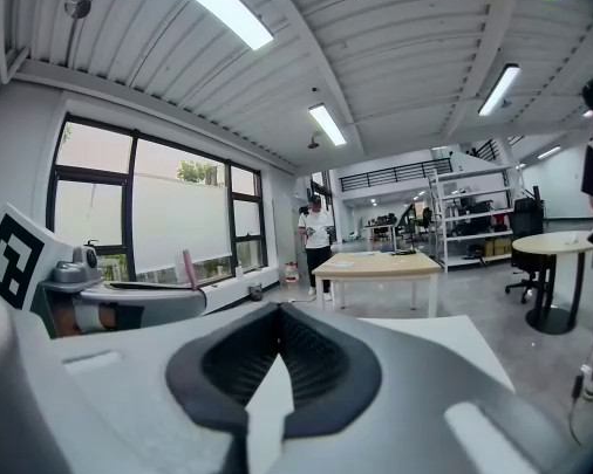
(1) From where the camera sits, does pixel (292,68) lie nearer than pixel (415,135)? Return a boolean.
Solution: True
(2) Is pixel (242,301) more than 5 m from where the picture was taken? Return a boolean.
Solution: False
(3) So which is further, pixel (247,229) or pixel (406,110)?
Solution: pixel (247,229)
